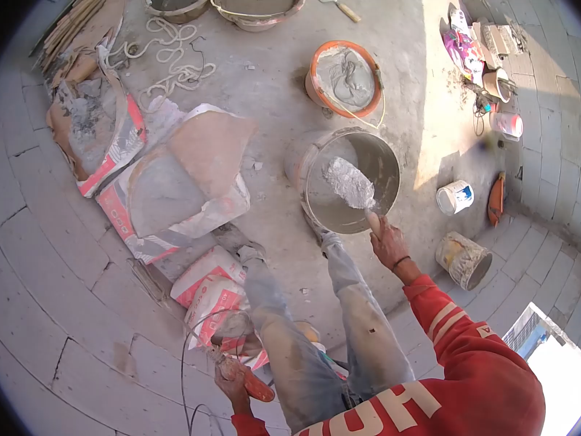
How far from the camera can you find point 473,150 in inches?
42.79

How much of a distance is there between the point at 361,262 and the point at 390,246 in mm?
771

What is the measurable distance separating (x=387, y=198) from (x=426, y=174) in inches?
25.74

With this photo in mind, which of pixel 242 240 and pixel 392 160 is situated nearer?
pixel 392 160

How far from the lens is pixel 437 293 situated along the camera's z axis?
0.384 metres

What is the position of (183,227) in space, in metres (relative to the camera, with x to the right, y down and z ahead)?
(-0.408, 0.035, 0.781)

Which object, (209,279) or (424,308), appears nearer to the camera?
(424,308)

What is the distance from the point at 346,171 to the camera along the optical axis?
58.0 cm

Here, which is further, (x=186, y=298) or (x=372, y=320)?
(x=186, y=298)

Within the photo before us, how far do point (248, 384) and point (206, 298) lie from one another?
17.28 inches

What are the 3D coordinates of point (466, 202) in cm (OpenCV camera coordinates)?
(103.5, -10.0, 101.2)

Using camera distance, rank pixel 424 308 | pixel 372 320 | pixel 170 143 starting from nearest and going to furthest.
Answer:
pixel 424 308, pixel 372 320, pixel 170 143

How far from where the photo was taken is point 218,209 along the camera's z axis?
30.43 inches

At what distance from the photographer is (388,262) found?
1.593ft

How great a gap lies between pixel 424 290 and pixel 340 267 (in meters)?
0.387

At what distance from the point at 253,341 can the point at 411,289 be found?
2.631 ft

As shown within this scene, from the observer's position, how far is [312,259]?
1117 mm

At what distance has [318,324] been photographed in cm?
135.4

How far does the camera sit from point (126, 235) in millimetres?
724

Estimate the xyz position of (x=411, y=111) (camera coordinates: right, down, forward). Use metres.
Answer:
(0.603, -0.544, 0.908)

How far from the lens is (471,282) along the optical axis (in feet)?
3.793

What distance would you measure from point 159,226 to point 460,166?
172.9cm

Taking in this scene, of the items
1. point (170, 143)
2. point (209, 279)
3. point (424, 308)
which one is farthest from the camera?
point (209, 279)
